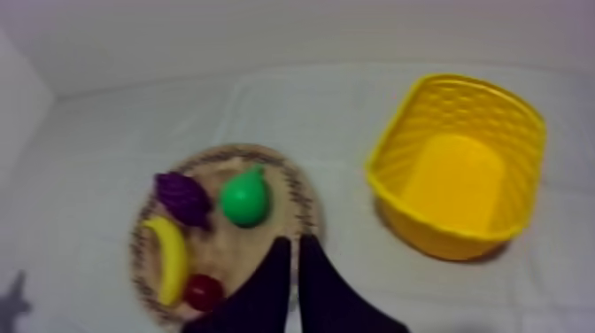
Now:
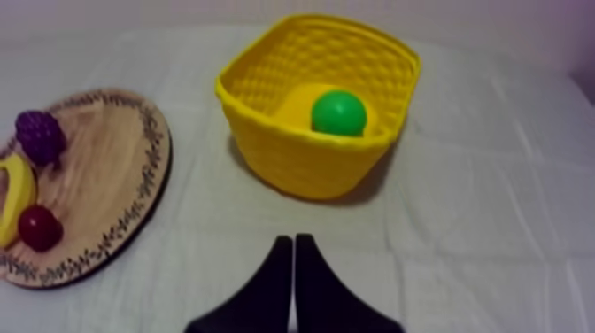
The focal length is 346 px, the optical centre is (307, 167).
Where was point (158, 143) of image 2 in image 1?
[308, 207]
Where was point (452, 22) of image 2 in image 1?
[565, 46]
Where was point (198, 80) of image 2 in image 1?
[333, 131]
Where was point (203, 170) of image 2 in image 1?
[352, 232]
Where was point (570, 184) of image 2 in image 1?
out of view
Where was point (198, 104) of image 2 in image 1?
[338, 160]
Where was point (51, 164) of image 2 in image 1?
[200, 226]
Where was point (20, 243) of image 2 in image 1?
[185, 305]
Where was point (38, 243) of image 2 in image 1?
[204, 307]
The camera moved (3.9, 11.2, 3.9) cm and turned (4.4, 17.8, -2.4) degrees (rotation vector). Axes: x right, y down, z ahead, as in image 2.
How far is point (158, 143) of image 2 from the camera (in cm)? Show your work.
In image 1: (308, 207)
Lens distortion: too large to triangulate
Estimated depth ≈ 38.3 cm
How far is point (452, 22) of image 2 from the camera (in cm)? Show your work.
In image 1: (565, 46)
Lens distortion: too large to triangulate
Estimated depth ≈ 57.4 cm
